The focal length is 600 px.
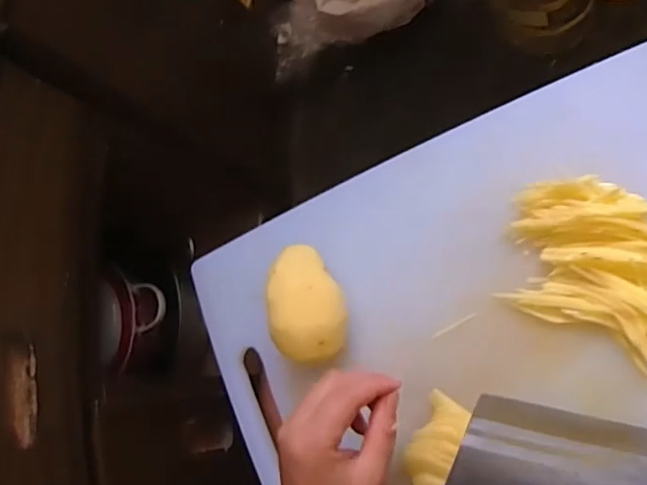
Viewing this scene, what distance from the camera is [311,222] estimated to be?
0.47 meters

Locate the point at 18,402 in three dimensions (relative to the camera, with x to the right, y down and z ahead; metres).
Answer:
(-0.260, 0.126, 0.433)

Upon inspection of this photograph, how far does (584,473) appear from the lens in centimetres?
29.6

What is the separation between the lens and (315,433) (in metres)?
0.33

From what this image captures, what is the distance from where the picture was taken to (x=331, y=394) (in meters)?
0.34

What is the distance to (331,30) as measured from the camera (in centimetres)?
89.1

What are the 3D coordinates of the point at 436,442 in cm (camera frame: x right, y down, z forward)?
(7.4, 13.9, 39.1)

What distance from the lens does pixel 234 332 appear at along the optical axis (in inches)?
19.19

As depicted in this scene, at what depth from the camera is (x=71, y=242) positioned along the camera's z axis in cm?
52.1

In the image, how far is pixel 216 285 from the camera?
0.50m

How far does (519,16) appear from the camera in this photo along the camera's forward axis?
0.73 meters

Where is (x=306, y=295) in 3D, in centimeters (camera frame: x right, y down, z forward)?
(-1.2, 3.6, 41.0)
